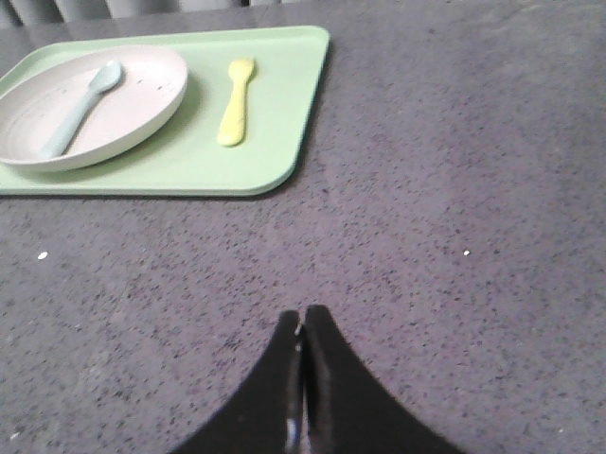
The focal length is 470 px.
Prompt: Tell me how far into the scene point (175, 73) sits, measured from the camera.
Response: 0.479m

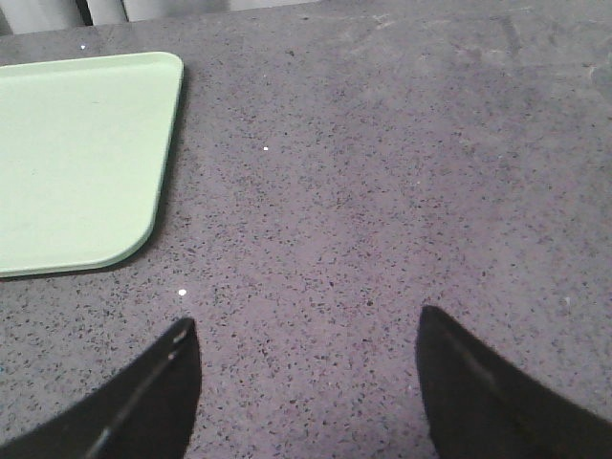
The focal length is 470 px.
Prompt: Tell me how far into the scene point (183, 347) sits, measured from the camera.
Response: 0.097m

